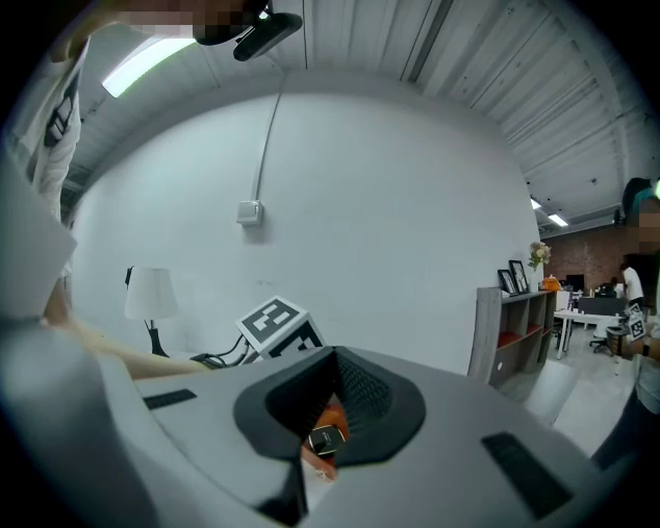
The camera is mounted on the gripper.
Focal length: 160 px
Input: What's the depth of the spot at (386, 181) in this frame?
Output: 61.1 cm
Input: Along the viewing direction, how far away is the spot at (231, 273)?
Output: 56.0 cm
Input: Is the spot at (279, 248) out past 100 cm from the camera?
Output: no
